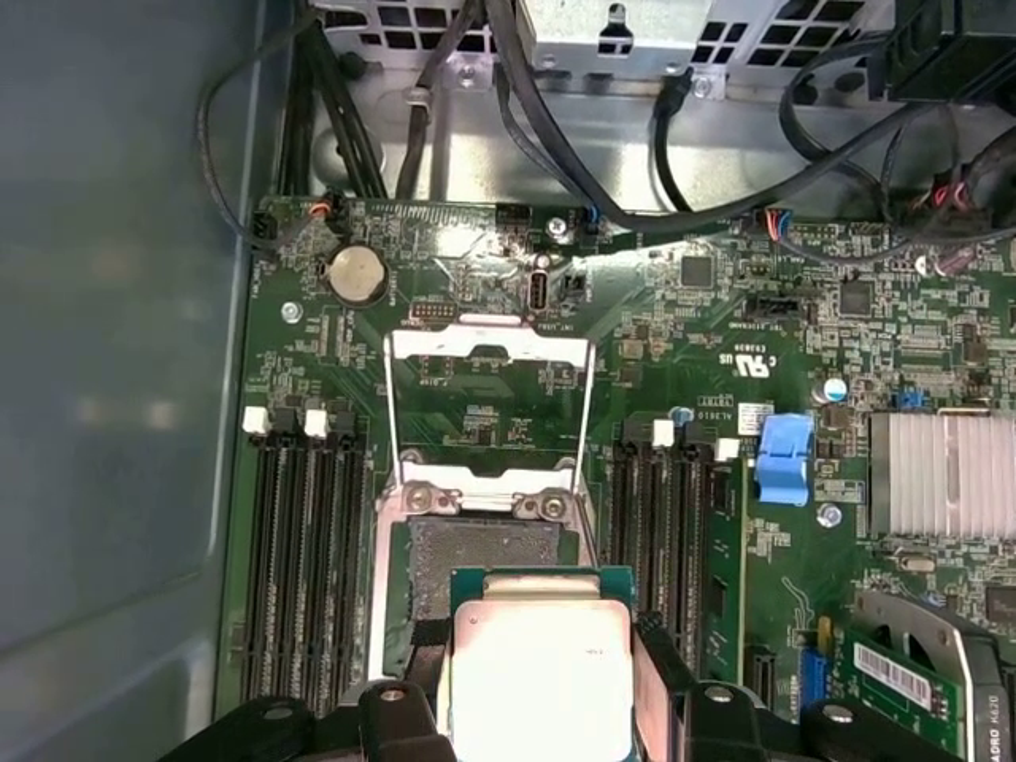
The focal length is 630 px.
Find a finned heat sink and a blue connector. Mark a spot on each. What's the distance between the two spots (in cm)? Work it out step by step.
Finned heat sink: pixel (945, 473), depth: about 20.9 cm
Blue connector: pixel (786, 461), depth: about 21.8 cm
Difference in the image plane: about 5.0 cm
Depth difference = 21.8 - 20.9 = 0.9 cm
Total distance = sqrt(difference in the image plane^2 + depth difference^2) = sqrt(5.0^2 + 0.9^2) = 5.1 cm
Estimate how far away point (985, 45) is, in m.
0.161
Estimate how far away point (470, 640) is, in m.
0.144
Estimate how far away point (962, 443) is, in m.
0.212
